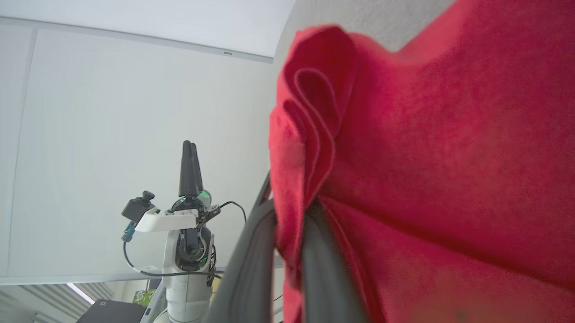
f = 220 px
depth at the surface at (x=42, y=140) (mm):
712
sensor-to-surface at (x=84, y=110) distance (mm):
717
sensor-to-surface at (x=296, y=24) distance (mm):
455
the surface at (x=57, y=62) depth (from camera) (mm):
671
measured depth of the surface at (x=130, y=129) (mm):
757
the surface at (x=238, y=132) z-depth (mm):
825
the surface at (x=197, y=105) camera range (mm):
795
